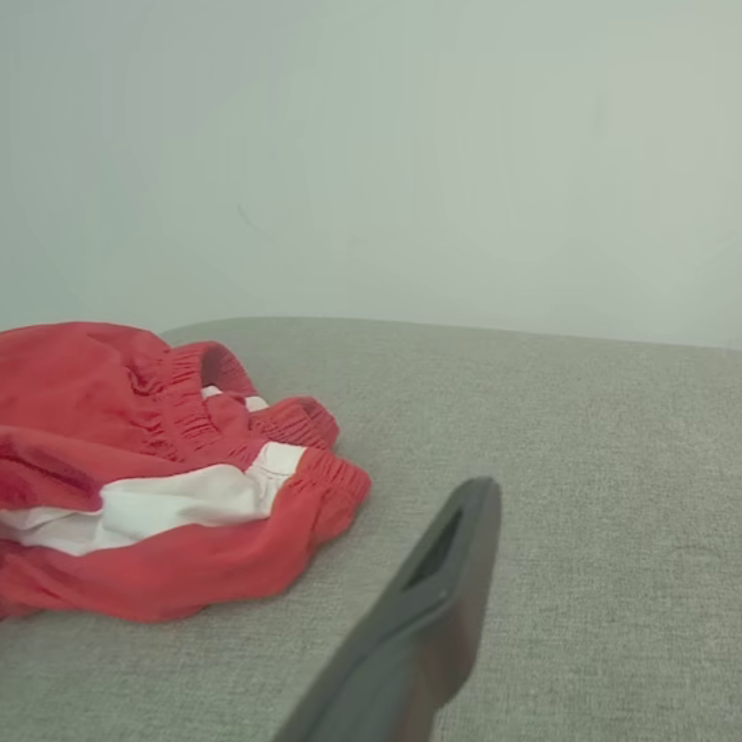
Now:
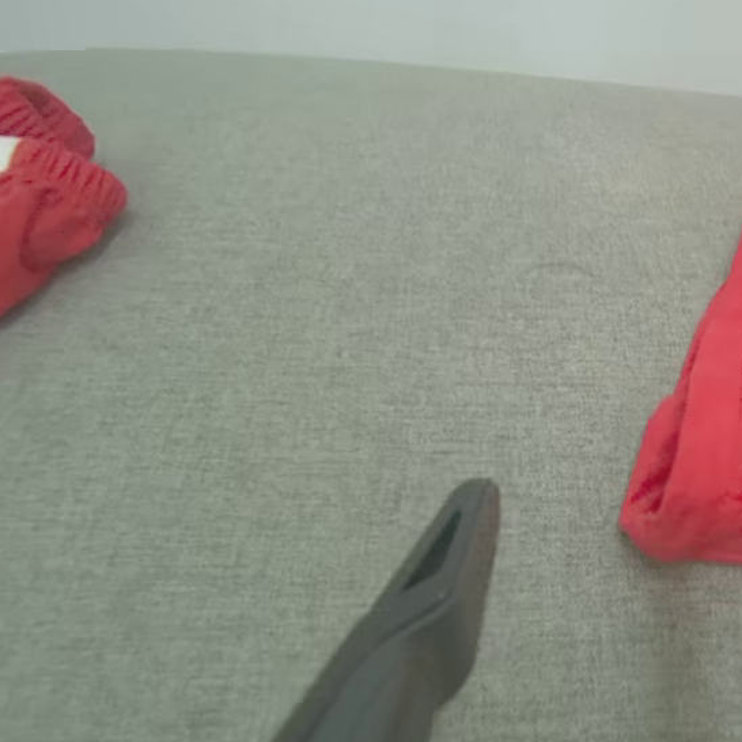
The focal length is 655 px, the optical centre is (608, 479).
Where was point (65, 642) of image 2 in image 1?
out of view
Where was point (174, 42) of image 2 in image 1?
[352, 297]
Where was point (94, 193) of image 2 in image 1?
[354, 488]
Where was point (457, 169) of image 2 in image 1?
[605, 454]
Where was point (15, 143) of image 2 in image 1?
[302, 451]
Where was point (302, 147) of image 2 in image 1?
[485, 432]
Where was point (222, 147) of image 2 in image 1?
[425, 431]
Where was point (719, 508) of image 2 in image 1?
out of view
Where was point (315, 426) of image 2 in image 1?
[520, 692]
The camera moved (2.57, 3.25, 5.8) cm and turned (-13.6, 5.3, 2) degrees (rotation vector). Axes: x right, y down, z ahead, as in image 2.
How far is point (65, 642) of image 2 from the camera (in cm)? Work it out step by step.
Same point in image 1: out of view, so can't triangulate
Depth by eye ≈ 12.6 cm
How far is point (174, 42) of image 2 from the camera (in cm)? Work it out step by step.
Same point in image 1: (352, 297)
Lens distortion: too large to triangulate
Depth by eye ≈ 49.3 cm
